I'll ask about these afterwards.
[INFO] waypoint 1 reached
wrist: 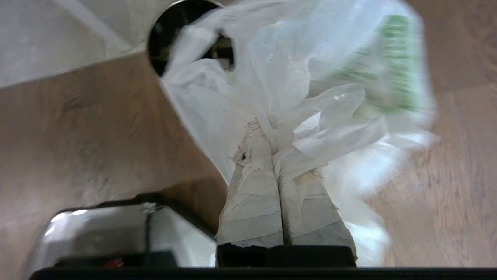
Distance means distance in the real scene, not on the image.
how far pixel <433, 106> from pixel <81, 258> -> 100.4 cm
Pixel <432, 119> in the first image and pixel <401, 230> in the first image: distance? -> 34.5 cm
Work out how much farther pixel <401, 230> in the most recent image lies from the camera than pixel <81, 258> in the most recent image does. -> 20.8 cm
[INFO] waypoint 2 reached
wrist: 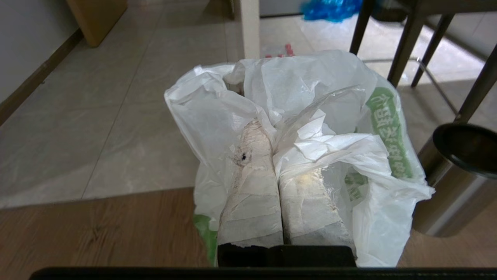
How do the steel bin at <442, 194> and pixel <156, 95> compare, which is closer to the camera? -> The steel bin at <442, 194>
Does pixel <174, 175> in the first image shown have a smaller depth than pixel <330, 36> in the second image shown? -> Yes
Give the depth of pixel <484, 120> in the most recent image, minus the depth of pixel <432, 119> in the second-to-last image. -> 44.0 cm
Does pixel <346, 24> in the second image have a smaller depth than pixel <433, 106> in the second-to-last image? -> No
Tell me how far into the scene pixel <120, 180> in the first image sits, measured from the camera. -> 79.5 cm
